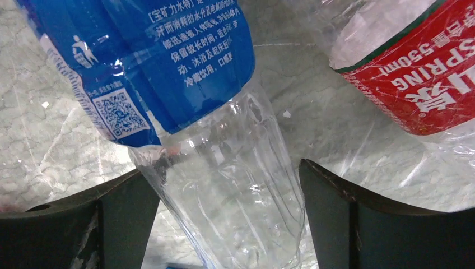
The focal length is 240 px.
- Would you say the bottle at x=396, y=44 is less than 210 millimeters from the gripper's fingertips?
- Yes
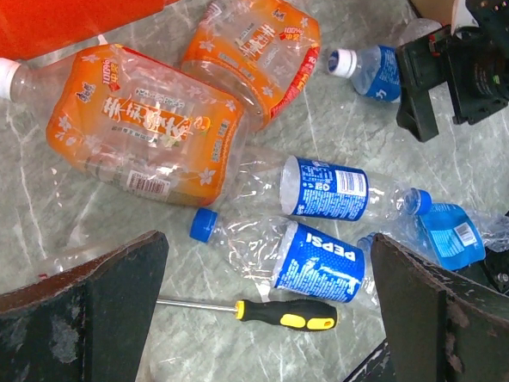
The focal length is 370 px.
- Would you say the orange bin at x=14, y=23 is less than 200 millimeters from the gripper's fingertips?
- No
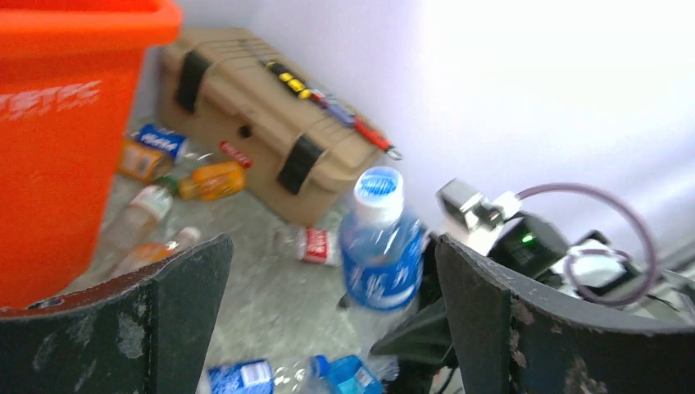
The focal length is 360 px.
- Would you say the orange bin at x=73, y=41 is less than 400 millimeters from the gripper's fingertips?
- Yes
